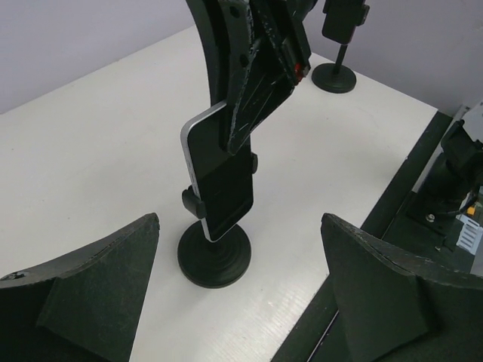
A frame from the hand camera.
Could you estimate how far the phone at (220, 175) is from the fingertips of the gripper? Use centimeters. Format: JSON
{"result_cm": 13.0}
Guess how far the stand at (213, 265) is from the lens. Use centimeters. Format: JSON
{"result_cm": 42.8}
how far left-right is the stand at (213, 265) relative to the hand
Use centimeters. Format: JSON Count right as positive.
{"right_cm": -4.1}
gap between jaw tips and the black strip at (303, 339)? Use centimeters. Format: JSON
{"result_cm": 31.6}
